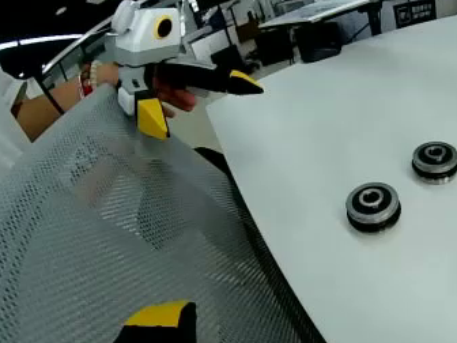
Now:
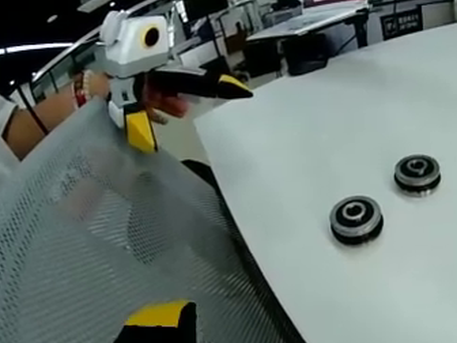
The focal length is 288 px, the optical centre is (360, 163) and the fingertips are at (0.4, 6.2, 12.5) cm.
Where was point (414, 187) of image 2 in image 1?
[432, 174]
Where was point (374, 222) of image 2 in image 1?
[391, 209]
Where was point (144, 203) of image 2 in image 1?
[155, 190]
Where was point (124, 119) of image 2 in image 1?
[135, 105]
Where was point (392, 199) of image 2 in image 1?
[410, 186]
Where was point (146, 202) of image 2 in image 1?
[156, 188]
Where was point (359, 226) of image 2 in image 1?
[376, 213]
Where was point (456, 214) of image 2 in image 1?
out of view
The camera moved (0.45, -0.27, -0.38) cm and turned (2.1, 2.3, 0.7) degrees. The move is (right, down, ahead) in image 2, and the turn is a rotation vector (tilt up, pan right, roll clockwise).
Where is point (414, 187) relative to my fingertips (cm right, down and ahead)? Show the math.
Same point in image 1: (432, 174)
Lens distortion: small
Without the rotation = (432, 174) rotated by (-2.1, -2.3, -0.7) degrees = (420, 184)
Disparity in x = 420 - 414 = 6 px, too small to triangulate
Estimated depth ≈ 25.3 cm
Right of the camera = (x - centre x) × depth / focal length = (414 - 360) × 25.3 / 288 = 4.7 cm
Down from the camera = (y - centre y) × depth / focal length = (187 - 163) × 25.3 / 288 = 2.1 cm
From the fingertips = (right, down, depth) - fingertips = (4.7, 2.1, 25.3) - (0.4, 6.2, 12.5) = (4.3, -4.1, 12.8) cm
If I closed now, would that point be between the fingertips? no
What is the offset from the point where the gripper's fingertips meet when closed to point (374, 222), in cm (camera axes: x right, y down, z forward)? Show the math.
Same point in image 1: (391, 209)
Lens distortion: small
Without the rotation = (391, 209) rotated by (-2.1, -2.3, -0.7) degrees = (380, 219)
Disparity in x = 380 - 374 = 6 px, too small to triangulate
Estimated depth ≈ 22.1 cm
Right of the camera = (x - centre x) × depth / focal length = (374 - 360) × 22.1 / 288 = 1.1 cm
Down from the camera = (y - centre y) × depth / focal length = (222 - 163) × 22.1 / 288 = 4.5 cm
From the fingertips = (right, down, depth) - fingertips = (1.1, 4.5, 22.1) - (0.4, 6.2, 12.5) = (0.7, -1.7, 9.6) cm
If I closed now, would that point be between the fingertips? no
